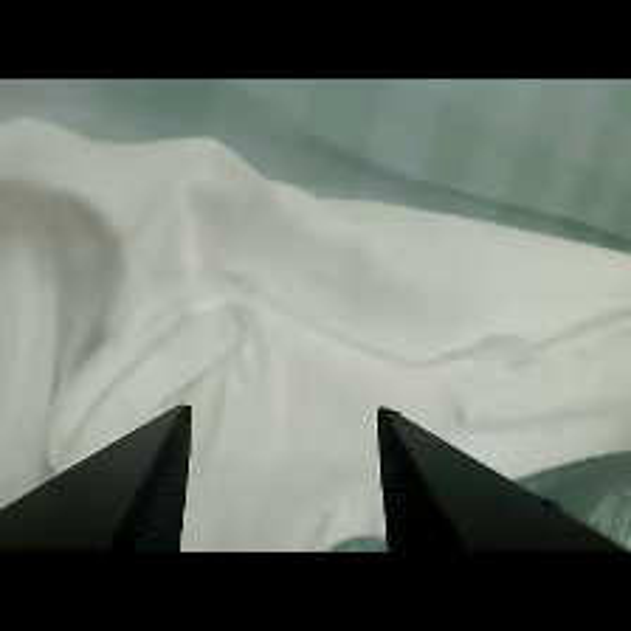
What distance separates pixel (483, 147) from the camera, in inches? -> 13.0 in
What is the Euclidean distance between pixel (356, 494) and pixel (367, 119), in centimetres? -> 21.1 cm
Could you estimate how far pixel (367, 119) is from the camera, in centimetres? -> 27.1 cm
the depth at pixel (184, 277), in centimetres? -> 24.2 cm
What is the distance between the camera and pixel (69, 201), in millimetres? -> 202 mm
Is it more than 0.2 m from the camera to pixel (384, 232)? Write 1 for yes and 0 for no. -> 1
